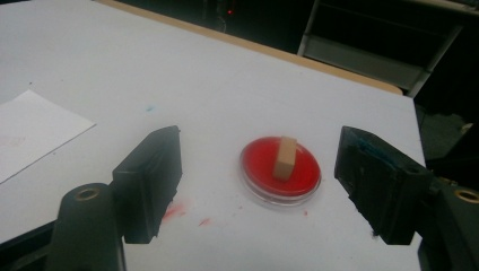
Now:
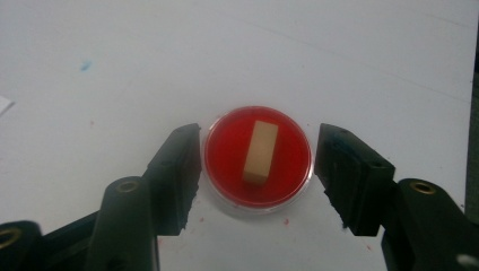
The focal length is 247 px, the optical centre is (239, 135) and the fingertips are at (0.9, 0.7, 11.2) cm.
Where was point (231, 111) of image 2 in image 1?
[260, 137]
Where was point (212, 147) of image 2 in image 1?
[248, 155]
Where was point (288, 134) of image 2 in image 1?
[303, 154]
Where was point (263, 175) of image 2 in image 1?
[289, 171]
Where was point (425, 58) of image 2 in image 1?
[385, 124]
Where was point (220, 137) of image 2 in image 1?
[254, 149]
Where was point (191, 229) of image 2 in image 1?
[232, 214]
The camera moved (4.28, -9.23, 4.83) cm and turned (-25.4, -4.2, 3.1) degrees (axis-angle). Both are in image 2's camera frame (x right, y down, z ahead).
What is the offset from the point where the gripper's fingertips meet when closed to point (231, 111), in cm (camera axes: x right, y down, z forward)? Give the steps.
In image 1: (260, 137)
Lens distortion: small
Corrected for the turn = (260, 137) rotated by (25.4, 4.2, -3.1) degrees = (279, 18)
Shift in y = 18 - 111 = -93 px
Pixels from centre = 18 - 135 = -117 px
Depth = (focal length · move down - pixels from centre · move ahead) / shift = (247 · (-9.23) - (-117) · 4.83) / (-93) = (-2279.81 - (-565.11)) / (-93) = -1714.7 / (-93) = 18.4 cm
Right of the camera = (x - centre x) · depth / focal length = (231 - 239) · 18.4 / 247 = -0.6 cm
Down from the camera = (y - centre y) · depth / focal length = (111 - 135) · 18.4 / 247 = -1.8 cm
From the fingertips = (right, down, depth) - fingertips = (-0.6, -1.8, 18.4) - (0.9, 0.7, 11.2) = (-1.5, -2.5, 7.2) cm
Between the fingers? no
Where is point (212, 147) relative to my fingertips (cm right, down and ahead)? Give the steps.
In image 1: (248, 155)
Lens distortion: small
Corrected for the turn = (248, 155) rotated by (25.4, 4.2, -3.1) degrees = (266, 40)
Shift in y = 40 - 147 = -107 px
Pixels from centre = 40 - 135 = -95 px
Depth = (focal length · move down - pixels from centre · move ahead) / shift = (247 · (-9.23) - (-95) · 4.83) / (-107) = (-2279.81 - (-458.85)) / (-107) = -1820.96 / (-107) = 17.0 cm
Right of the camera = (x - centre x) · depth / focal length = (212 - 239) · 17.0 / 247 = -1.9 cm
Down from the camera = (y - centre y) · depth / focal length = (147 - 135) · 17.0 / 247 = 0.8 cm
From the fingertips = (right, down, depth) - fingertips = (-1.9, 0.8, 17.0) - (0.9, 0.7, 11.2) = (-2.8, 0.1, 5.8) cm
Between the fingers? no
